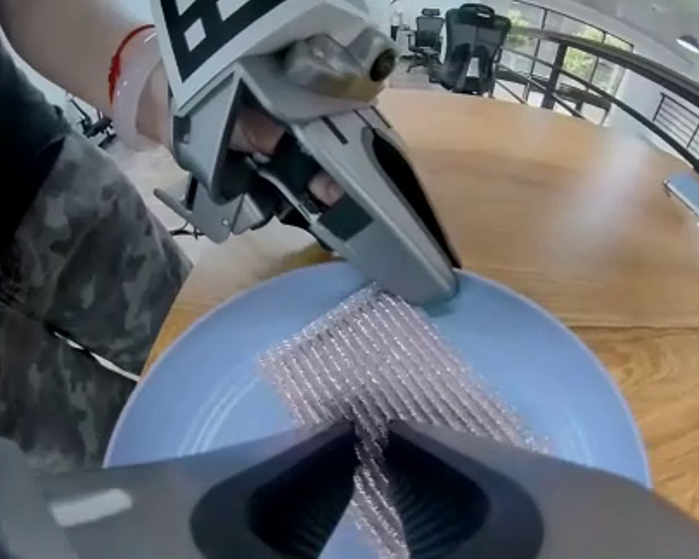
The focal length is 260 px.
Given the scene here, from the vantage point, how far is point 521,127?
340 mm

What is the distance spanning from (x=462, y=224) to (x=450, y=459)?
0.182 metres

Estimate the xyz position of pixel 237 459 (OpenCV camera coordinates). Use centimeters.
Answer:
(-3.6, 5.5, 6.9)

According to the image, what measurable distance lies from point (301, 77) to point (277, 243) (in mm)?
139

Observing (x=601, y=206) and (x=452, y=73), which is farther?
(x=452, y=73)

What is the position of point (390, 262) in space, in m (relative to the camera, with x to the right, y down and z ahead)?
(0.018, -0.008, 0.113)

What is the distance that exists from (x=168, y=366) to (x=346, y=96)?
0.536ft

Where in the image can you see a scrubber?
(388, 362)

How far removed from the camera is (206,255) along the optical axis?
0.697 ft

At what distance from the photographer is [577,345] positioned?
0.096 metres

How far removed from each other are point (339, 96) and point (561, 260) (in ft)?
0.650

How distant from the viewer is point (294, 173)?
0.110m

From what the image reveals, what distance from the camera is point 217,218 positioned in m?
0.147

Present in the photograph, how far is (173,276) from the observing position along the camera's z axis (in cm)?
29.1

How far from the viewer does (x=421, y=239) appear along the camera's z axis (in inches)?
4.40

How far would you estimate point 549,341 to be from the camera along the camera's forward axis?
10.6cm

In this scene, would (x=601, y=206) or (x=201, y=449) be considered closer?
(x=201, y=449)

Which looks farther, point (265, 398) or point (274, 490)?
point (265, 398)
